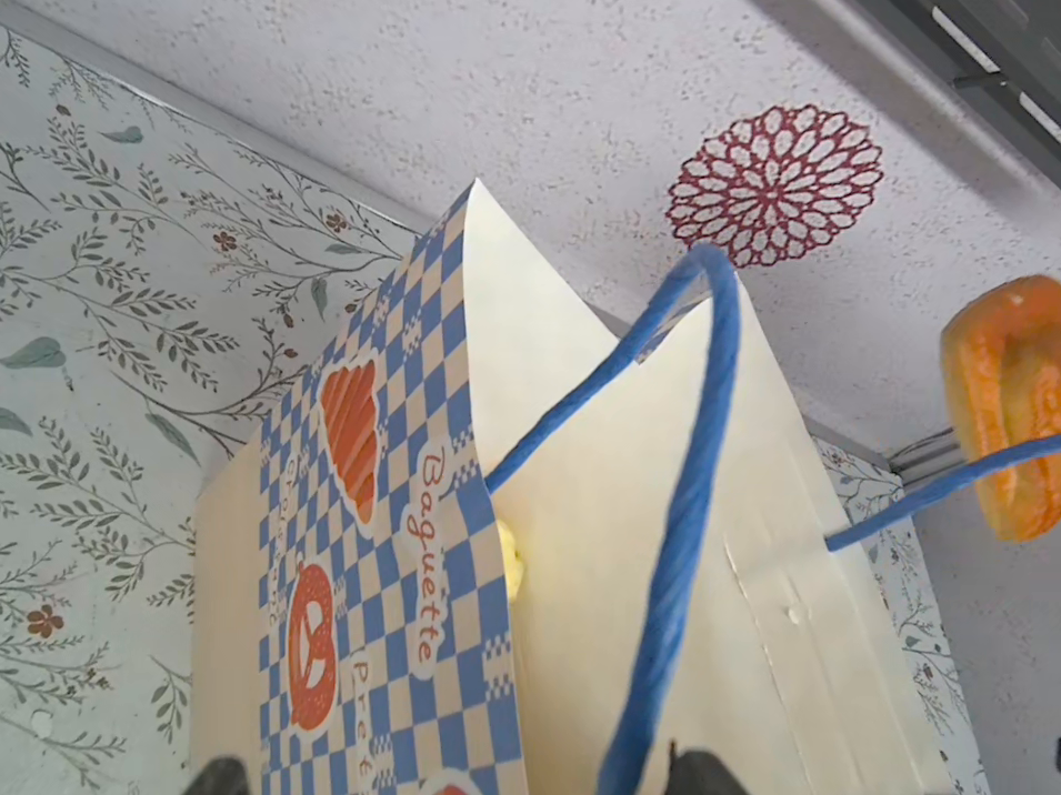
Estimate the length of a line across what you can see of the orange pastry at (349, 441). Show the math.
Real size ≈ 4.8 cm
Endpoints: (346, 366), (352, 505)
Size in pixels = √((352 - 346)² + (505 - 366)²) = 139 px
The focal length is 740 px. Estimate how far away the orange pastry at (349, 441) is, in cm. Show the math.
Depth = focal length × real size / size in pixels = 740 × 4.8 / 139 = 25.6 cm
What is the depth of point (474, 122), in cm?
57.5
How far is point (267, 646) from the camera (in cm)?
29.8
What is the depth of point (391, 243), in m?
0.583
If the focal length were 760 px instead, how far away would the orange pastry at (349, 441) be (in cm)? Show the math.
Depth = focal length × real size / size in pixels = 760 × 4.8 / 139 = 26.2 cm
